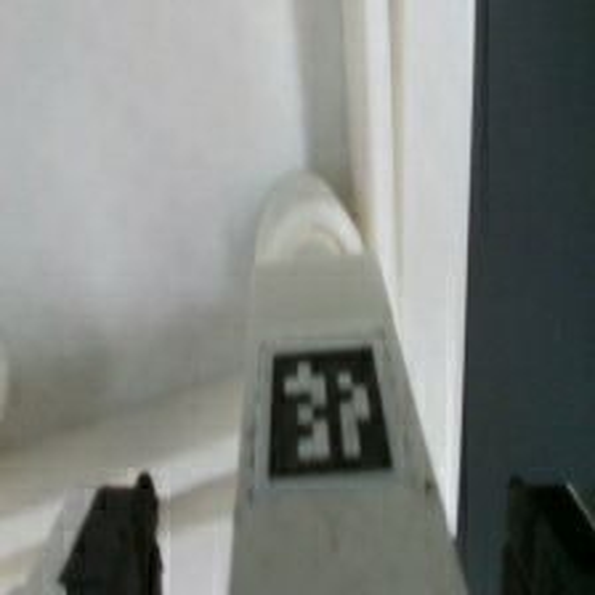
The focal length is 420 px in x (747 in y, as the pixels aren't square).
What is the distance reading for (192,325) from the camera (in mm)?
147

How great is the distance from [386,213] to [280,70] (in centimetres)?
4.4

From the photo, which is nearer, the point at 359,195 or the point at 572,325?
the point at 359,195

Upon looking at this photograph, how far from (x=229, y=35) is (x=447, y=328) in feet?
0.281

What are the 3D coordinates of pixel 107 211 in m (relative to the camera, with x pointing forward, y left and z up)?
(0.136, 0.063, 0.015)

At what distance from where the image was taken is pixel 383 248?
4.87 inches

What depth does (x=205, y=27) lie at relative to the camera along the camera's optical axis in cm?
13.1

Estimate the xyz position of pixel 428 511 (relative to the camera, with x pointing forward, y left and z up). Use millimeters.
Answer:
(71, -21, -21)

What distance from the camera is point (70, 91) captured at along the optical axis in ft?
0.421

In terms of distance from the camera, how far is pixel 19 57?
124 mm

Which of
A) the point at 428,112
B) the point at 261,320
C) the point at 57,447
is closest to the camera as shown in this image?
the point at 261,320

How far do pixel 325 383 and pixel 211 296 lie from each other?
0.071 metres

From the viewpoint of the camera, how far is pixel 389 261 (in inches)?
4.90

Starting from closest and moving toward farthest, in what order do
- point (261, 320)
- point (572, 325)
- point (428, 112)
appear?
point (261, 320)
point (428, 112)
point (572, 325)

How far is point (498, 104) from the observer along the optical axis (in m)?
0.152

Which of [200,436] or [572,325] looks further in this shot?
[572,325]

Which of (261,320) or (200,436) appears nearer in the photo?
(261,320)

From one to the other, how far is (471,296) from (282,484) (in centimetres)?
11.5

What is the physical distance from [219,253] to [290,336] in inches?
2.27

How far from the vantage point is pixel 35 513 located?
122 millimetres

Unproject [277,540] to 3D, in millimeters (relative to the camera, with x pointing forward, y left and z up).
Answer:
(69, 4, -23)

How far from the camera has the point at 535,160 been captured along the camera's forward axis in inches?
6.22

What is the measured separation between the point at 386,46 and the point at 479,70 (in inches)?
2.08
